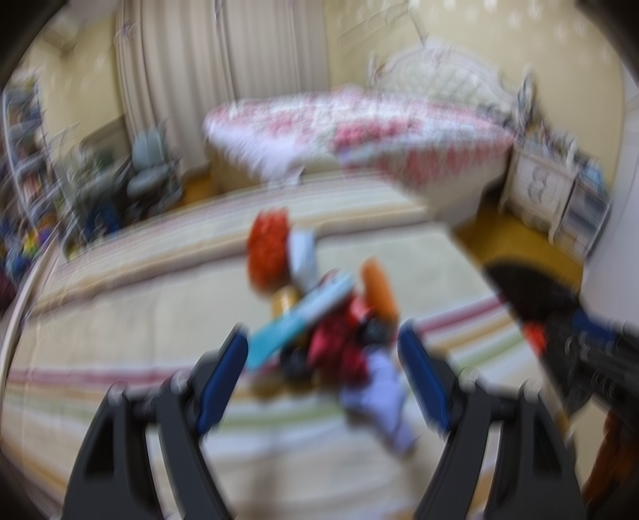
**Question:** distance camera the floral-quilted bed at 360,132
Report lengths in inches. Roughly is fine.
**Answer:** 26 in

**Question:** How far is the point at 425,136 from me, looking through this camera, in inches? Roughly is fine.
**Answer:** 29 in

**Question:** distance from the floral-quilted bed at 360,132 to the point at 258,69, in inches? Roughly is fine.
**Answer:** 94 in

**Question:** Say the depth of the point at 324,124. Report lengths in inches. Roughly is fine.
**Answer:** 29 in

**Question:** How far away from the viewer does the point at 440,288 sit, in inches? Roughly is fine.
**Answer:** 8 in

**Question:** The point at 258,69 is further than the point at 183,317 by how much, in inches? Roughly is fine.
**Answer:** 70 in

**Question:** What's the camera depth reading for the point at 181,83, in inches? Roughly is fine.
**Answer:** 64 in

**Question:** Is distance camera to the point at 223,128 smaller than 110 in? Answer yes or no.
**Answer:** yes

